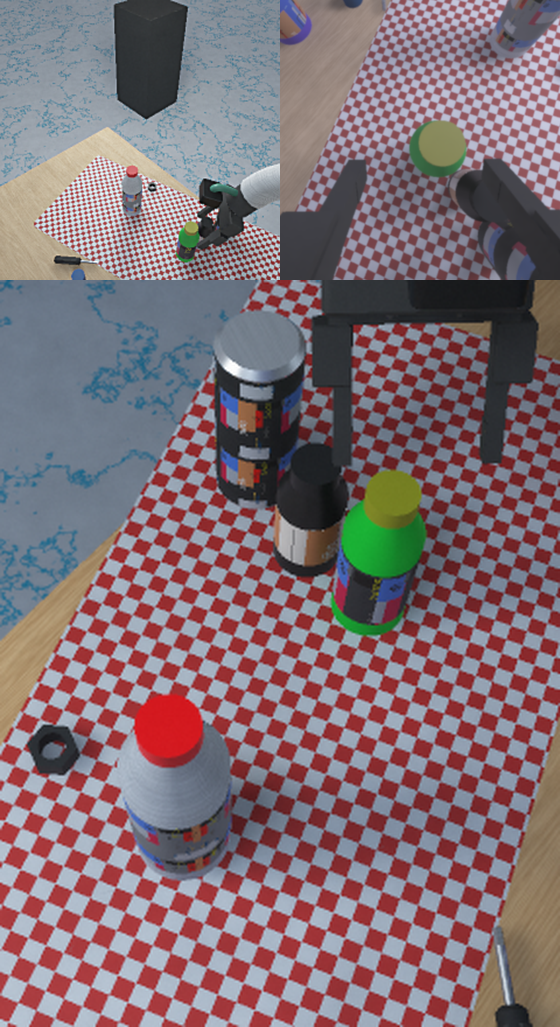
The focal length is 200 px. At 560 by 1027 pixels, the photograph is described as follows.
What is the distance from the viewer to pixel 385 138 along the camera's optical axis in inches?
10.02

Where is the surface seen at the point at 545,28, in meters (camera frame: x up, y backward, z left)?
(0.121, -0.214, -0.135)

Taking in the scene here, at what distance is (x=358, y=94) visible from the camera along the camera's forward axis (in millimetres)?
262

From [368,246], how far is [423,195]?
87 millimetres

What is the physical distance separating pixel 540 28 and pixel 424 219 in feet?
0.81

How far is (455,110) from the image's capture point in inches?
10.18

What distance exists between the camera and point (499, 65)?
26.6cm

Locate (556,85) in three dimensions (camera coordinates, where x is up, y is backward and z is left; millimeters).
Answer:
(71, -262, -175)

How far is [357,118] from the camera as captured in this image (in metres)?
0.26

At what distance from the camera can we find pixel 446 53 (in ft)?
0.88

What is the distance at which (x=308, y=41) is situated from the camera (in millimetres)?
274

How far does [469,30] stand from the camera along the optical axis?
0.897 ft

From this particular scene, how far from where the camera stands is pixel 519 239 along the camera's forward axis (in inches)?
6.48

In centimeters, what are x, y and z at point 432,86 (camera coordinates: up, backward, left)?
(7.3, -26.3, -1.6)

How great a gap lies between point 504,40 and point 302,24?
10.79 inches
